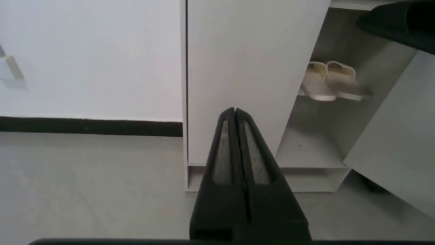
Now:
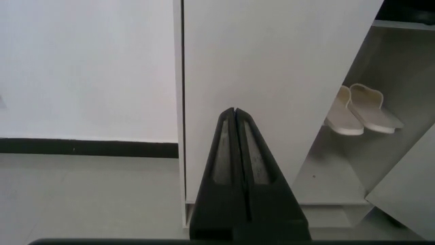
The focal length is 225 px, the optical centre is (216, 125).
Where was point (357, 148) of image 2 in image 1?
[336, 121]
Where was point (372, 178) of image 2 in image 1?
[348, 144]
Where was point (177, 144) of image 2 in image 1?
[181, 123]
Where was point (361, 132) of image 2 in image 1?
[334, 98]
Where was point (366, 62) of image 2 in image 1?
[343, 45]
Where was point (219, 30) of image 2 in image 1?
[216, 9]
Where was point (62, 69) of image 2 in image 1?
[78, 53]
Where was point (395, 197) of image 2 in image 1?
[365, 157]
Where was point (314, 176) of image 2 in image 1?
[299, 145]
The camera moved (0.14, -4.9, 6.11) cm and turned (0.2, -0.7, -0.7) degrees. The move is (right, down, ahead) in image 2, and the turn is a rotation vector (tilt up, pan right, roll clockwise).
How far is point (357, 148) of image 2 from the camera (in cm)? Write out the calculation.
Same point in image 1: (336, 121)
Lens distortion: small
With the camera's turn undone = (336, 121) rotated by (-0.2, 0.7, 0.7) degrees = (340, 123)
Shift in y = 123 − 148 = -25 px
Pixels from centre = 123 − 125 = -2 px
Depth = (focal length × move down − pixels from centre × move ahead) ÷ shift = (225 × (-4.9) − (-2) × 6.11) ÷ (-25) = (-1102.5 − (-12.22)) ÷ (-25) = -1090.28 ÷ (-25) = 43.6 cm
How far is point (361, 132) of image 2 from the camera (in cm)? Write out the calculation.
Same point in image 1: (334, 98)
Lens distortion: small
With the camera's turn undone = (334, 98) rotated by (-0.2, 0.7, 0.7) degrees = (338, 100)
Shift in y = 100 − 132 = -32 px
Pixels from centre = 100 − 125 = -25 px
Depth = (focal length × move down − pixels from centre × move ahead) ÷ shift = (225 × (-4.9) − (-25) × 6.11) ÷ (-32) = (-1102.5 − (-152.75)) ÷ (-32) = -949.75 ÷ (-32) = 29.7 cm
